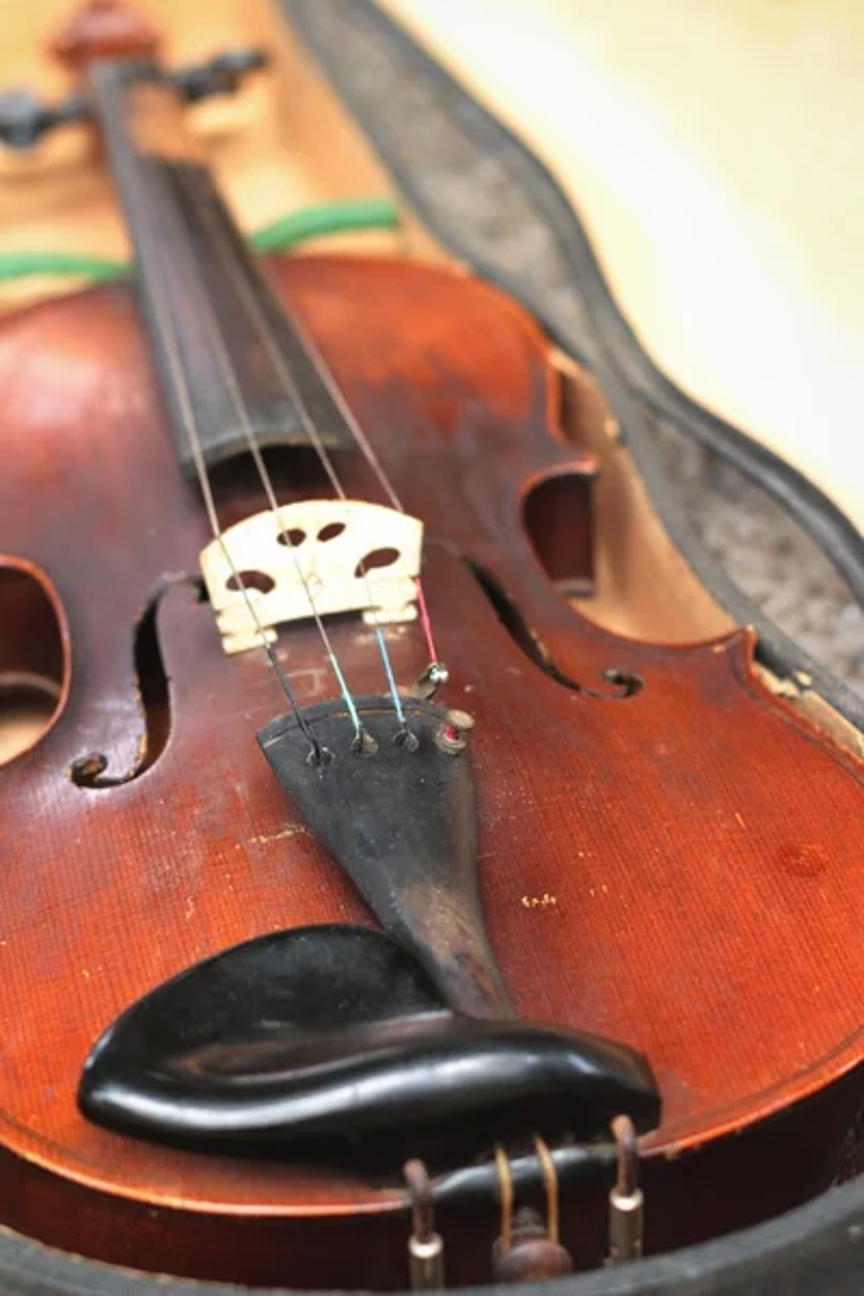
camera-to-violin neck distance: 0.665 meters
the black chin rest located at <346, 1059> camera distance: 0.405 meters
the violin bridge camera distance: 0.515 meters
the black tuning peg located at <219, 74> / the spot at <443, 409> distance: 0.361 meters
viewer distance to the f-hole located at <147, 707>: 0.522 meters
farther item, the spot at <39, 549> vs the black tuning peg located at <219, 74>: the black tuning peg located at <219, 74>
